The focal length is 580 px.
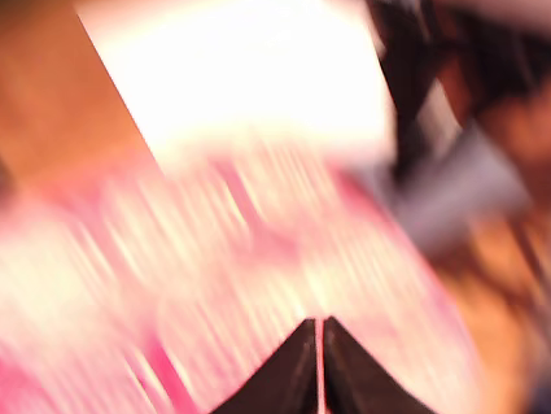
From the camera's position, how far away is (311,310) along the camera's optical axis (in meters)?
0.25

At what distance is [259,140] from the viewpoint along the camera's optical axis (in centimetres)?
31.8

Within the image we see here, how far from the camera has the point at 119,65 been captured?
502 millimetres

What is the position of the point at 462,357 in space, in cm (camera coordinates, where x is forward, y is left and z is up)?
(24.1, -7.7, -6.2)

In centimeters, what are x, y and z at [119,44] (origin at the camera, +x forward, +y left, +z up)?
(51.9, 13.5, 14.1)

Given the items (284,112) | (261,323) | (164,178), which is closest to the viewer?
(261,323)

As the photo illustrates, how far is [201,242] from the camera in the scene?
0.915ft

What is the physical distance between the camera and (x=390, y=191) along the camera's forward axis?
292 mm

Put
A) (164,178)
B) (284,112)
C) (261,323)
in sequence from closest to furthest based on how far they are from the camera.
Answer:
1. (261,323)
2. (164,178)
3. (284,112)

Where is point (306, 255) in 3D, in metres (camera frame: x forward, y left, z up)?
(0.271, -0.014, -0.022)

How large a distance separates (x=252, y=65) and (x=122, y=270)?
0.28 metres

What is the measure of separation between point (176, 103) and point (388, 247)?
0.856ft

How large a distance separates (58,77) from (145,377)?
1.110ft

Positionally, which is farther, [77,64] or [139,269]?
[77,64]

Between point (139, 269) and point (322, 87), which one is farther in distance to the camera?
point (322, 87)

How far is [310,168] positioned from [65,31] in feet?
1.05

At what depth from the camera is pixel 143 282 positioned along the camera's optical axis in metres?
0.27

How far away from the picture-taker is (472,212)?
0.27m

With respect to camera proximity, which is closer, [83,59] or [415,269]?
[415,269]

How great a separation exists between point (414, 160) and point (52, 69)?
35.3 centimetres

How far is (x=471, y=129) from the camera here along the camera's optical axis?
254 millimetres

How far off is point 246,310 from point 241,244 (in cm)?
3.6

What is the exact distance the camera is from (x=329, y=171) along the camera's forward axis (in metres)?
0.30
